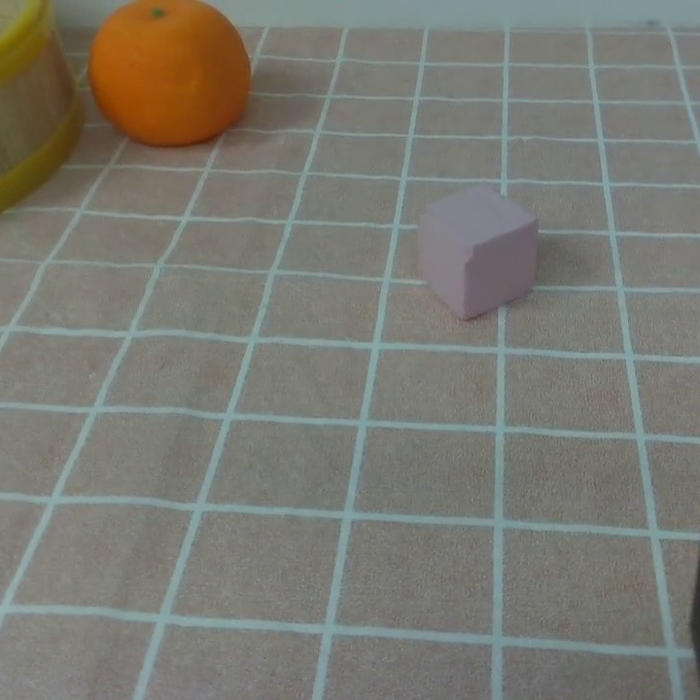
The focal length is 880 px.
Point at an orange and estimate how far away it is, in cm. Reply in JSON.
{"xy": [170, 61], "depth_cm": 41.3}
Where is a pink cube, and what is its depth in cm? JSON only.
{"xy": [476, 229], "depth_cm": 33.0}
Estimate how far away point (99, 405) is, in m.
0.33
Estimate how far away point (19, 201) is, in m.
0.42
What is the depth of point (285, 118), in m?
0.47
